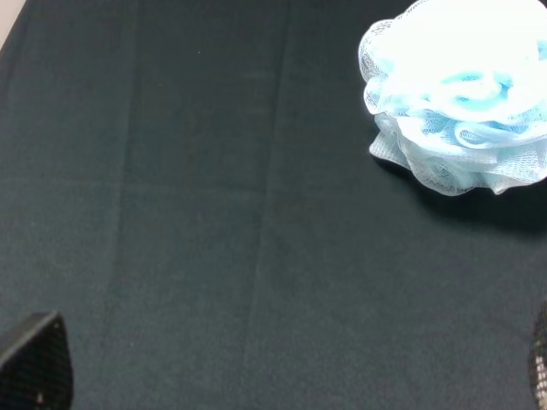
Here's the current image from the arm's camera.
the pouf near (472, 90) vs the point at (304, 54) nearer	The pouf near (472, 90).
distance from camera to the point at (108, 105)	17 inches.
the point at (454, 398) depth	13 inches.
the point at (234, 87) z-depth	18 inches.
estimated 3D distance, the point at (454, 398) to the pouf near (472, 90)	7 inches.
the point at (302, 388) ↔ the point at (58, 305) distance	6 inches.
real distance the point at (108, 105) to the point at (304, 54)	6 inches.
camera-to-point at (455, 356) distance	14 inches.
